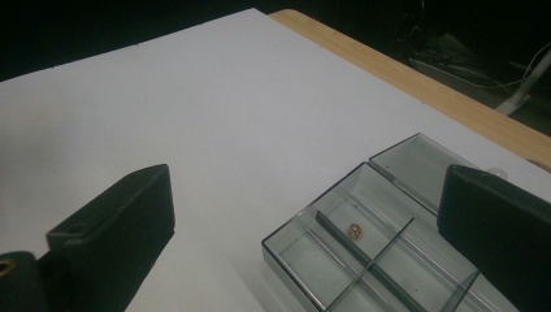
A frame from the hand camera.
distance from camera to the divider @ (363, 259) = 0.24 m
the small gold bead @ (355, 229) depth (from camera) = 0.25 m
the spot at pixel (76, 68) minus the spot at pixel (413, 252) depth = 0.19 m
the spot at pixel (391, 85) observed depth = 0.41 m
